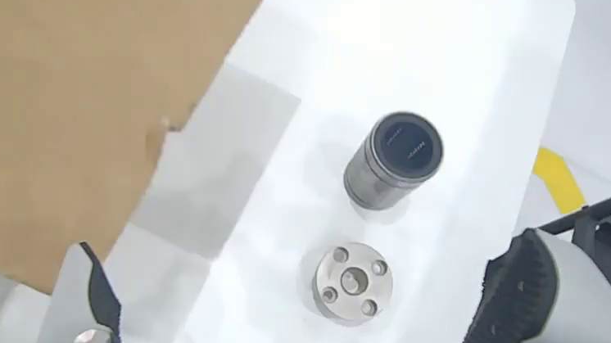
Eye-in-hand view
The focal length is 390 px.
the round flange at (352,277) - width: 5.8 centimetres
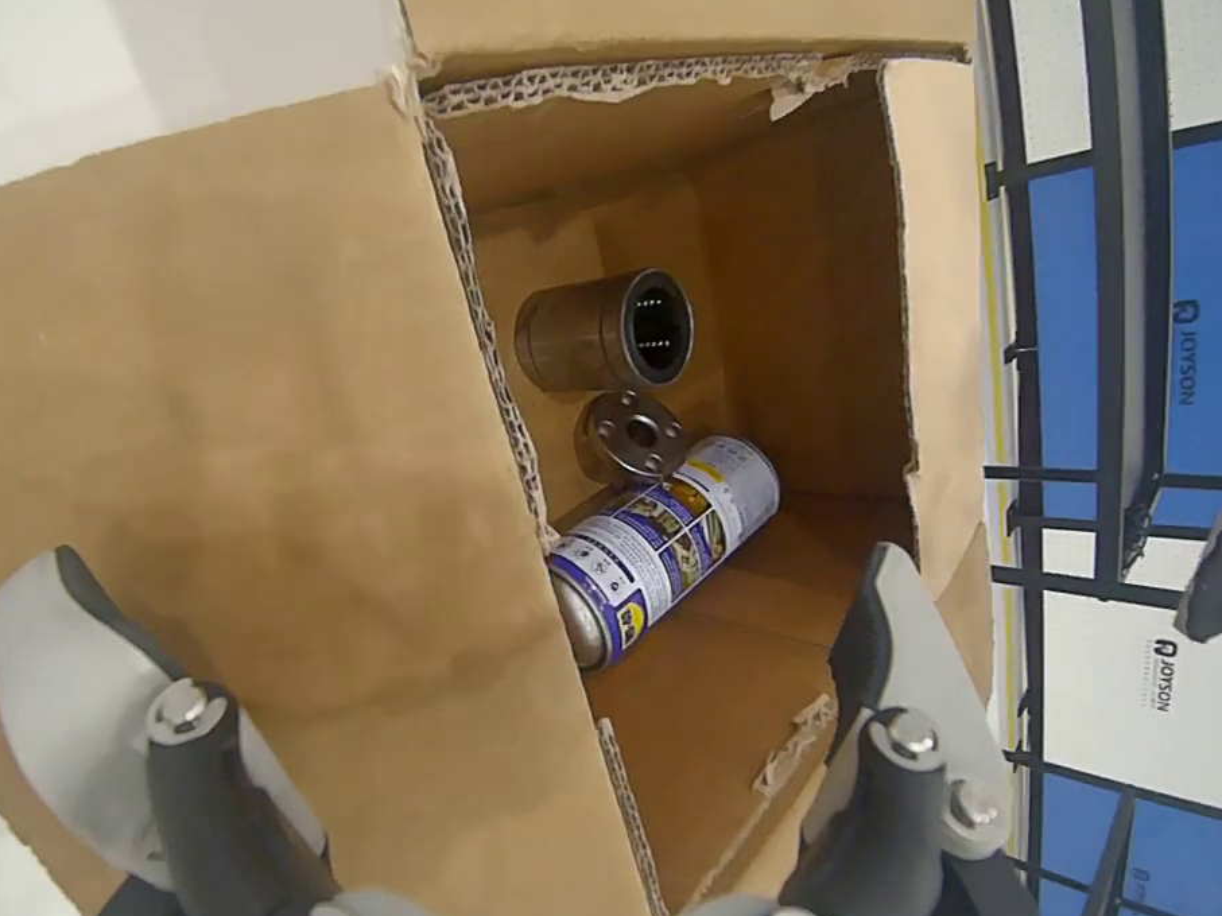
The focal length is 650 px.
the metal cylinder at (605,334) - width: 4.7 centimetres
